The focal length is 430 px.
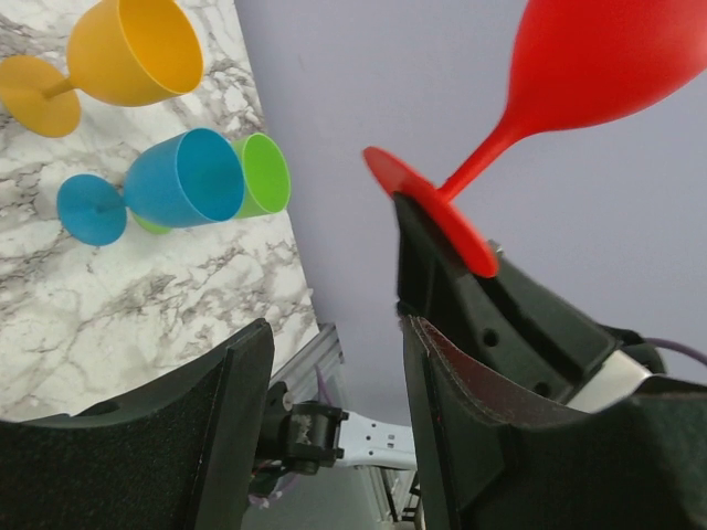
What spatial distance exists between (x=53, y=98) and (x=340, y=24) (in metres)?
0.457

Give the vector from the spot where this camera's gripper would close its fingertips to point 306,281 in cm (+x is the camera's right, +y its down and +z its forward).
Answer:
(-9.4, 0.2, 71.5)

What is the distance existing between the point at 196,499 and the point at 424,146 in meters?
0.694

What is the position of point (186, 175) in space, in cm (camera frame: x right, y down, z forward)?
(-16.2, -9.0, 40.7)

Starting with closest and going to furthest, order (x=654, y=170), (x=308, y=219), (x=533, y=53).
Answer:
(x=533, y=53) → (x=654, y=170) → (x=308, y=219)

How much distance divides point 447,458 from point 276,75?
0.802 m

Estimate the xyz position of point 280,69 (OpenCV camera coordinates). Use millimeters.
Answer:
(-137, -357, 760)

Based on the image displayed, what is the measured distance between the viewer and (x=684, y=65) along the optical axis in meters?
0.145

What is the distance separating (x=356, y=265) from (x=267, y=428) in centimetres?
35.3

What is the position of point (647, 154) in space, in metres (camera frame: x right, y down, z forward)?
(0.406, -0.163, 0.598)

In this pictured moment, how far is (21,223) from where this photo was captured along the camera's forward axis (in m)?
0.382

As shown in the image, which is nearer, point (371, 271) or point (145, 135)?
point (145, 135)

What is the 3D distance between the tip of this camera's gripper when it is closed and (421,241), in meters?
0.069

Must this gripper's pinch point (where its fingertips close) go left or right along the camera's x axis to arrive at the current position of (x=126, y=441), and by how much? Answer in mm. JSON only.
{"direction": "left", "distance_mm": 22}

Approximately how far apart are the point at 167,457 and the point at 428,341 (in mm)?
69

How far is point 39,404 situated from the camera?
0.378 meters

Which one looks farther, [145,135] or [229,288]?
[229,288]

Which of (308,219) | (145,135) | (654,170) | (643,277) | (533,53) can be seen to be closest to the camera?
(533,53)

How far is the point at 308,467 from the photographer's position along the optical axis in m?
0.537

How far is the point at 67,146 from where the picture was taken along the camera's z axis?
0.427m

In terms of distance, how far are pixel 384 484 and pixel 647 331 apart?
67.6cm

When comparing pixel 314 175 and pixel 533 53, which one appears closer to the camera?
pixel 533 53

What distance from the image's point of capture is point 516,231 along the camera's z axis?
0.697 m

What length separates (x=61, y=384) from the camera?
0.396 meters

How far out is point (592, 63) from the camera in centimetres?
15.3

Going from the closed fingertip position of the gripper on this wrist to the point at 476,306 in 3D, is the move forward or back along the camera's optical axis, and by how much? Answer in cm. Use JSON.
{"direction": "forward", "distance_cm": 5.1}

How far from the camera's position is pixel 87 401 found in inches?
16.40
